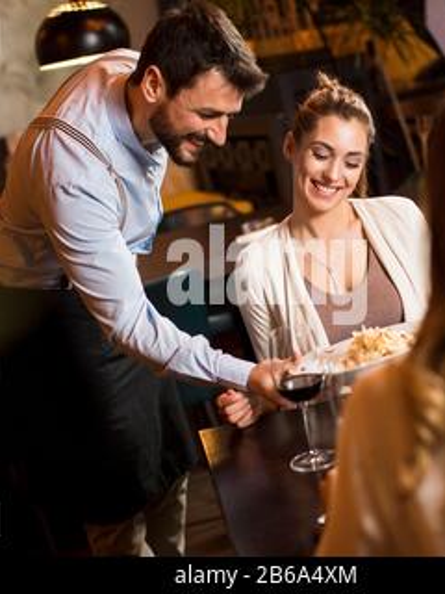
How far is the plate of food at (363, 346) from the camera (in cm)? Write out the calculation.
Edges: (294, 372), (415, 331)
Actual size ≈ 22.0 cm
Size in pixels = √((415 - 294)² + (372 - 331)²) = 128 px
Focal length ≈ 990 px
Depth = focal length × actual size / size in pixels = 990 × 22.0 / 128 = 170.2 cm
